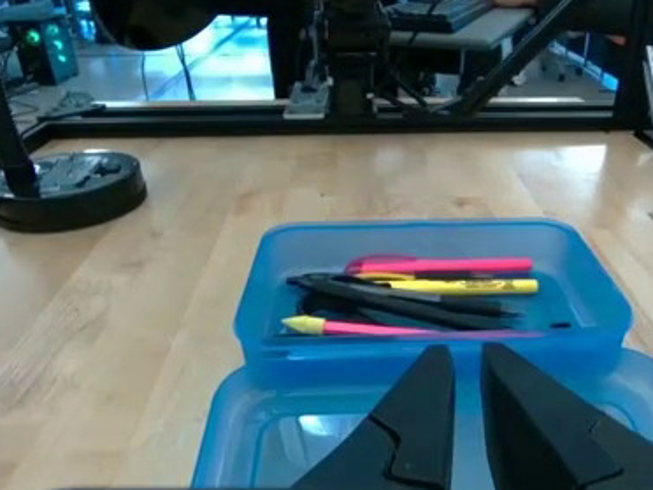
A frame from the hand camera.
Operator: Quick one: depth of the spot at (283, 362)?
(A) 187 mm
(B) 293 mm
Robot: B
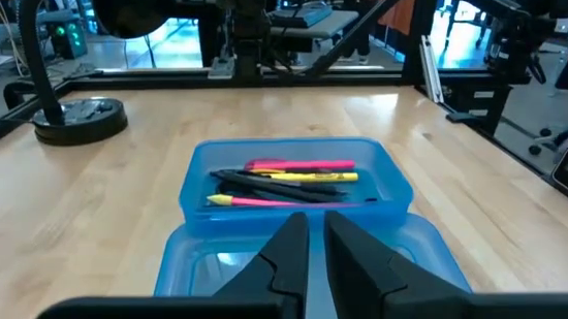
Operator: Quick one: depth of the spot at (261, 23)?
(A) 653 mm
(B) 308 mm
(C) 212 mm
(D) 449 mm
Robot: A
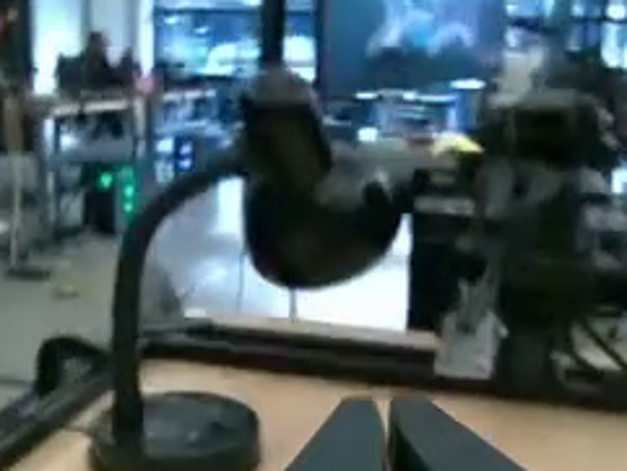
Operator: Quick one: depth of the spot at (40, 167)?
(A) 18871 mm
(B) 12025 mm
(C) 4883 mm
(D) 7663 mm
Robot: C
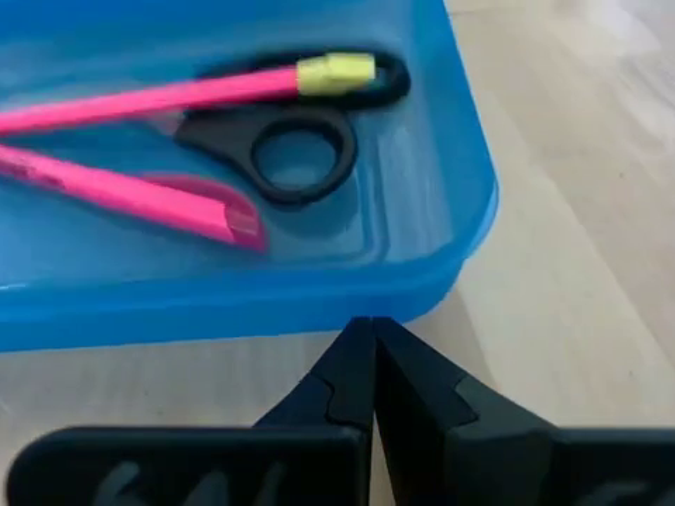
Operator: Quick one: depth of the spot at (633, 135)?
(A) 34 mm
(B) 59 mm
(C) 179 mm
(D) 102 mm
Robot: C
